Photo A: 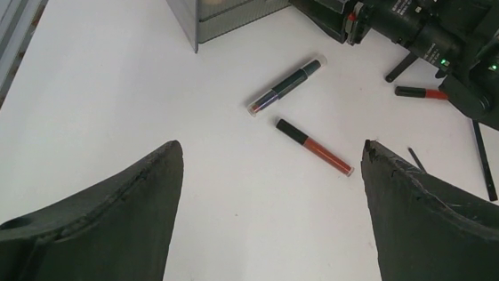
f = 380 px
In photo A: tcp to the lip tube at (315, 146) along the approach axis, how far 16.3 cm
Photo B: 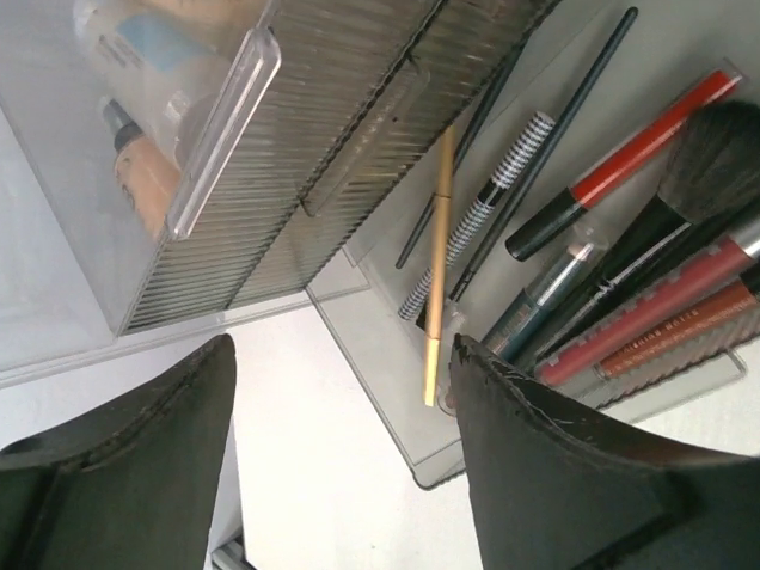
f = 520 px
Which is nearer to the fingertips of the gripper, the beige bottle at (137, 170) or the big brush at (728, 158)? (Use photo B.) the beige bottle
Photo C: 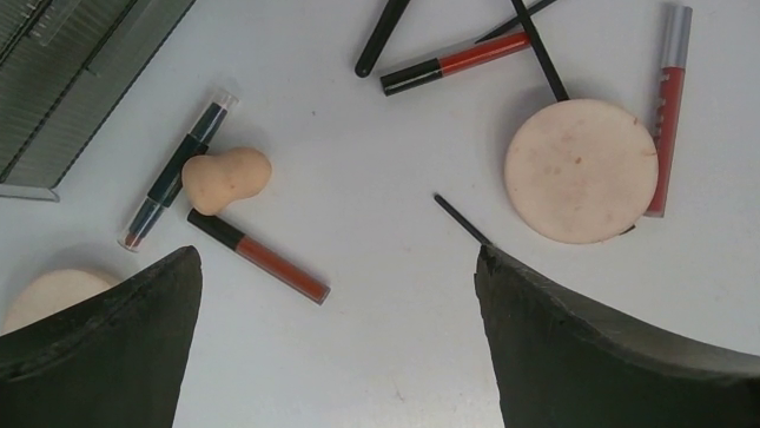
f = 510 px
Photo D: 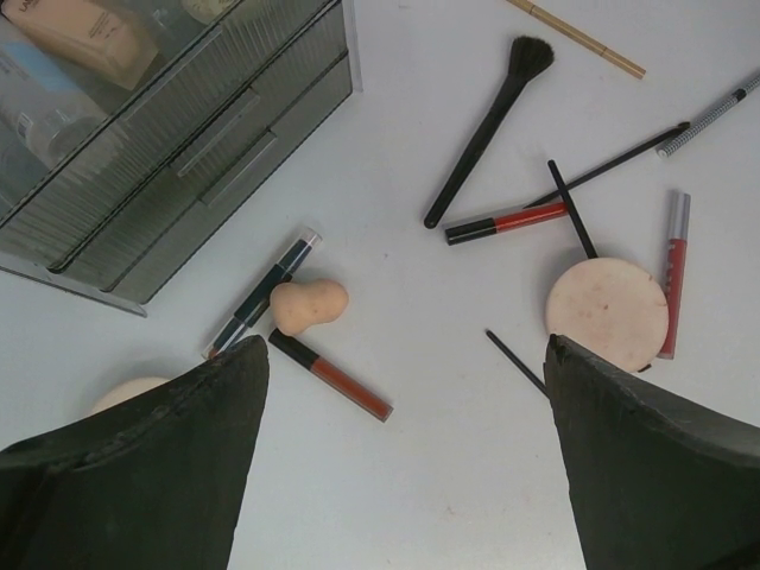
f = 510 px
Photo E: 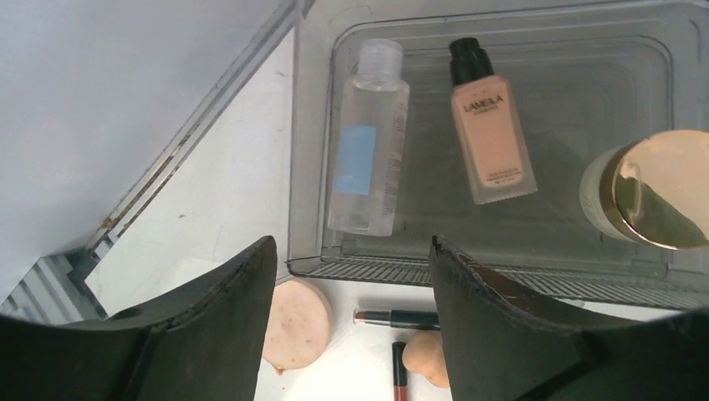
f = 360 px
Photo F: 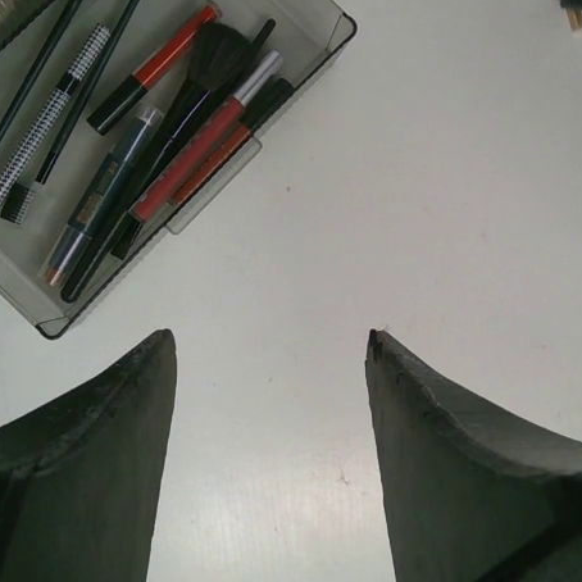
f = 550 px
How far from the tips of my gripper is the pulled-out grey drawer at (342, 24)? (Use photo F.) 27.4 cm
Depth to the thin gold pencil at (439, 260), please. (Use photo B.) 26.4 cm
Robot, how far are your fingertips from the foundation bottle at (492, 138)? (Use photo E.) 10.6 cm
